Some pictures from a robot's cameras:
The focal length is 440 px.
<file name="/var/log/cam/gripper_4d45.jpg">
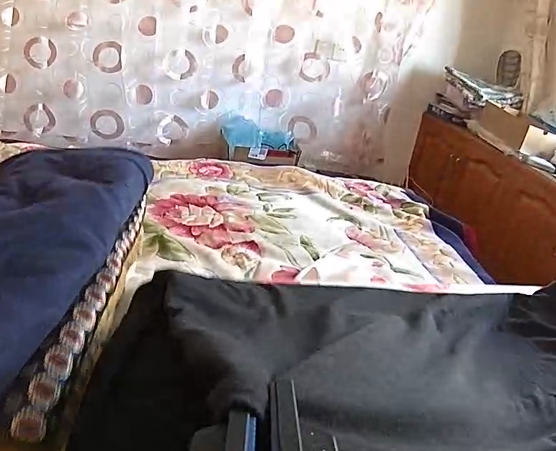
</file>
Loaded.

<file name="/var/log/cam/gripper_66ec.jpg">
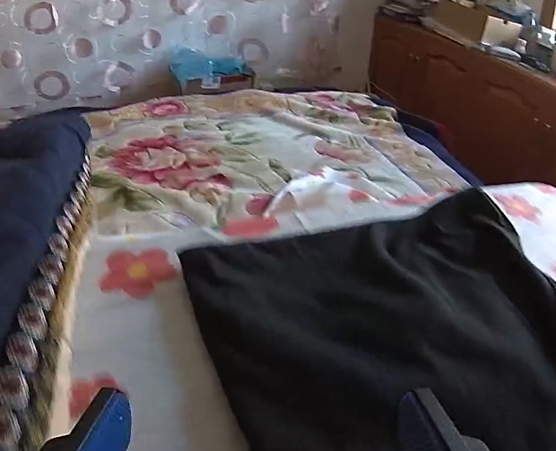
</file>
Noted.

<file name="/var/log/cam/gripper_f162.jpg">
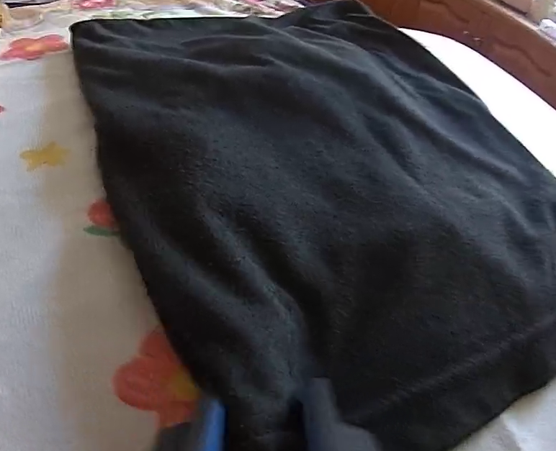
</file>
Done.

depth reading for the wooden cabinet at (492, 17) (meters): 1.26
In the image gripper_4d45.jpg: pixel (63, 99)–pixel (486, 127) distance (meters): 1.83
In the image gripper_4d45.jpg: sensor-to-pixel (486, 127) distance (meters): 1.78
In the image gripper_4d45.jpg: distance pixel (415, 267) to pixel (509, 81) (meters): 1.59
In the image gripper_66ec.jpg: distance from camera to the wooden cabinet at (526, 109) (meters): 1.35
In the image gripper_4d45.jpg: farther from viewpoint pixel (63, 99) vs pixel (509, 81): pixel (509, 81)
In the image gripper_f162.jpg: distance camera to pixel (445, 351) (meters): 0.13
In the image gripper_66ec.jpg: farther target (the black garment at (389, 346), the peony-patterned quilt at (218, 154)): peony-patterned quilt
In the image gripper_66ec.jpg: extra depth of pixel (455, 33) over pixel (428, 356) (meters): 1.39
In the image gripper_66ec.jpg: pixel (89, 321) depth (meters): 0.25
